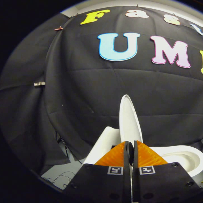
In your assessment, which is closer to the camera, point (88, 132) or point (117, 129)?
point (117, 129)

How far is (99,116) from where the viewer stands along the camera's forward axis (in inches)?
29.56

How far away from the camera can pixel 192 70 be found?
0.452 metres

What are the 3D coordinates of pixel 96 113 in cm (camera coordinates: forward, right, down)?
(75.1, -4.7, 11.0)

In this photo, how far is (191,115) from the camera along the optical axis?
537mm

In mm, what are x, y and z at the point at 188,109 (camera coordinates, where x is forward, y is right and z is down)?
(540, 741, 79)

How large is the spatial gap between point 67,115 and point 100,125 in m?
0.350

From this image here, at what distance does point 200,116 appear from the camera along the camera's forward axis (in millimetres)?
503

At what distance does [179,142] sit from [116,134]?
81.0 centimetres

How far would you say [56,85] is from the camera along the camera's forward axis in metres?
0.772

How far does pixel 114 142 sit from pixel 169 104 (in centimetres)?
55.7

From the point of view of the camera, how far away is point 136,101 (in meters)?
0.650

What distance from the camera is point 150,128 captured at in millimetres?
670

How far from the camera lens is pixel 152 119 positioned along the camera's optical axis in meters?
0.651

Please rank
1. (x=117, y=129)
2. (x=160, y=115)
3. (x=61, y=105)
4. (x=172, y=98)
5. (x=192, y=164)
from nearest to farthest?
(x=192, y=164)
(x=172, y=98)
(x=160, y=115)
(x=117, y=129)
(x=61, y=105)

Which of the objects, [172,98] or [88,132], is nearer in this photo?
[172,98]

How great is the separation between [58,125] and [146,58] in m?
1.078
